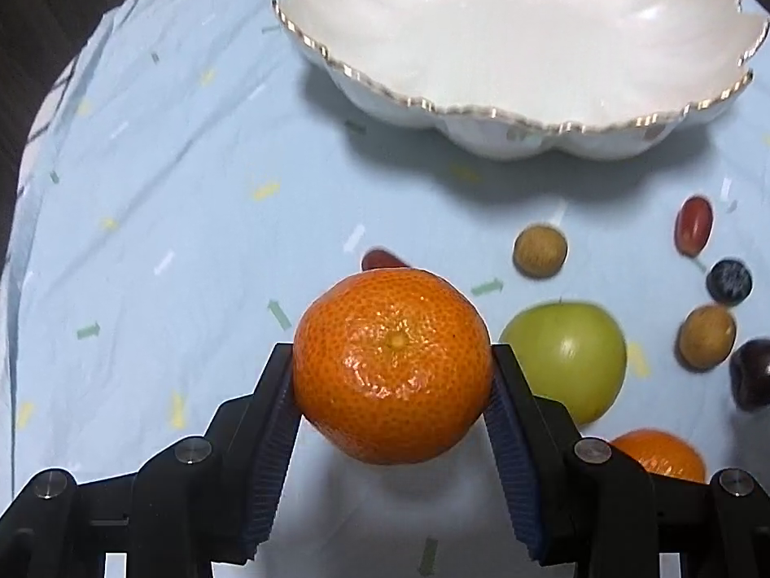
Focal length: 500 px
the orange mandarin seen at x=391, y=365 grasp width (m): 0.044
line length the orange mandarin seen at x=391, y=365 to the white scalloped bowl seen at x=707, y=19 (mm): 295
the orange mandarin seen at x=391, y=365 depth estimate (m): 0.096
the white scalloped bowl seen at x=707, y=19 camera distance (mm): 247
